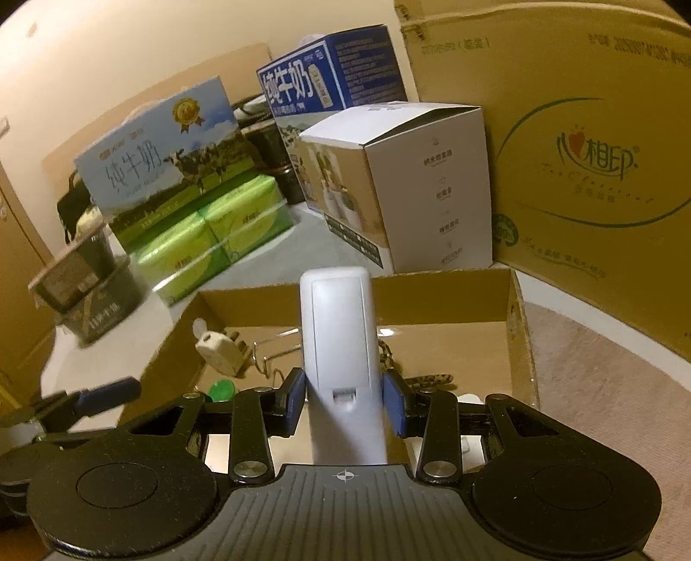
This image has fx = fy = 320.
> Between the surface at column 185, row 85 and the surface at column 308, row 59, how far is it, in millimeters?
1386
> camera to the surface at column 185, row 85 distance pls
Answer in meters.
1.186
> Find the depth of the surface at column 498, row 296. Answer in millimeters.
258
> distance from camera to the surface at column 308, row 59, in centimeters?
30.0
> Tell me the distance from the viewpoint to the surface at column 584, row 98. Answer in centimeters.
15.0
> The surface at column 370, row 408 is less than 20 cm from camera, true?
Yes.
